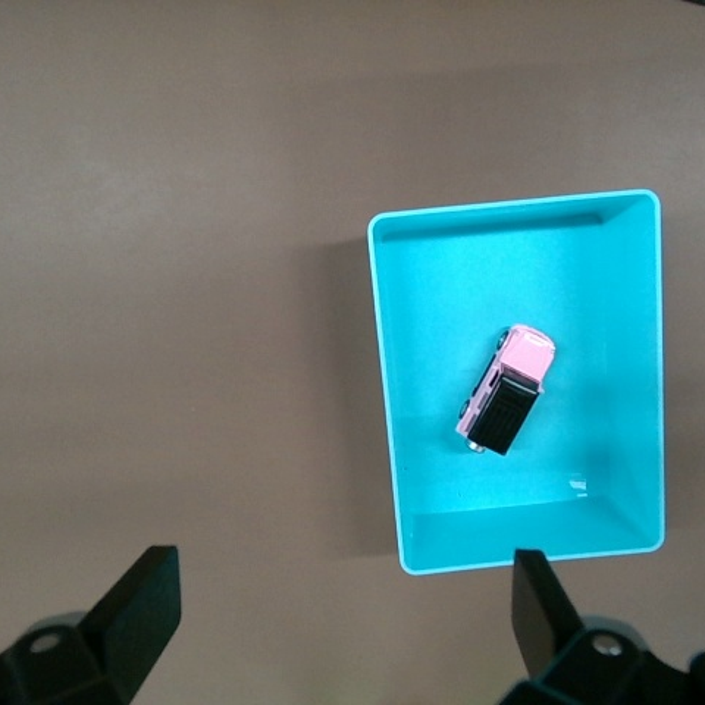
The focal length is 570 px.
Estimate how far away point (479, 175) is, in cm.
55.9
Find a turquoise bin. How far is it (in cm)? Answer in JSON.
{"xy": [564, 265], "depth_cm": 57.1}
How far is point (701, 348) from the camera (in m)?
0.588
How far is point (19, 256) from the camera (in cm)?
56.5
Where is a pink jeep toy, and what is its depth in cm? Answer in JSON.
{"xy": [492, 417], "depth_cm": 54.4}
